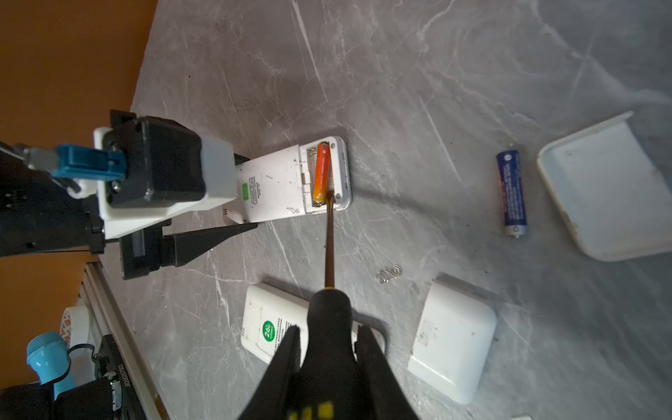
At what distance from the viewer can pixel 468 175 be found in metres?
0.14

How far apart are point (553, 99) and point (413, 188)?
0.08 meters

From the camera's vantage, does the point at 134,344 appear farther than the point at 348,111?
Yes

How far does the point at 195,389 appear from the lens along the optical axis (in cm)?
26.9

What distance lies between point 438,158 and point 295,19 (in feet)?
0.67

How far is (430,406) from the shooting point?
0.14m

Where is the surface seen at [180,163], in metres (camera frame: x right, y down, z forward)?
(-0.062, -0.016, 0.099)

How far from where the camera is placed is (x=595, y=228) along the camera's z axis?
11.2 centimetres

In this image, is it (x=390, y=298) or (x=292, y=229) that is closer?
(x=390, y=298)

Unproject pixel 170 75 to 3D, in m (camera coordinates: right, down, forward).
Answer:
(-0.265, -0.202, 0.396)

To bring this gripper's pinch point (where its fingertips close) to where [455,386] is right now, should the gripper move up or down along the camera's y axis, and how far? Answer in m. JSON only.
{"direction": "down", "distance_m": 0.042}

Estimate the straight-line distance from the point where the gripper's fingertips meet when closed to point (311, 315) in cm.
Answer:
1.2

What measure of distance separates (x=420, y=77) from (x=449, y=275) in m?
0.13

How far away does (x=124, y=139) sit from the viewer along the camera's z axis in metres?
0.09

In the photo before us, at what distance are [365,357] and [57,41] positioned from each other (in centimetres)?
65.6

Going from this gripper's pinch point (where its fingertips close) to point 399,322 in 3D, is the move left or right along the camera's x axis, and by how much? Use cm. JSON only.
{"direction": "right", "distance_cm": 4.8}

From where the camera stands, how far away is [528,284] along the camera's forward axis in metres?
0.12

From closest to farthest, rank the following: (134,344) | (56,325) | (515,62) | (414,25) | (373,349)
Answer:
(373,349), (515,62), (414,25), (134,344), (56,325)

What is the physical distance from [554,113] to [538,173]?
1.20 inches

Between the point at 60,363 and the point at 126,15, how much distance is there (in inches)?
24.01

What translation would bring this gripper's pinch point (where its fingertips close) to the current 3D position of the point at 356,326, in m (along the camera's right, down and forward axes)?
(0.021, 0.031, 0.073)

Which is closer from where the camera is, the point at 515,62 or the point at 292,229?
the point at 515,62

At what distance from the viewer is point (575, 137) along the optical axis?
11.5cm

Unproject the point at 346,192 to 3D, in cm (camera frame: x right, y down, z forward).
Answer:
(1.4, -0.8, 17.9)

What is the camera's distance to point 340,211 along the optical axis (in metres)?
0.19

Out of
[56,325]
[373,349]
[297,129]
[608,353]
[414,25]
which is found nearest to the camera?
[373,349]

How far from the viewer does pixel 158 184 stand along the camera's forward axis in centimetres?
9.0
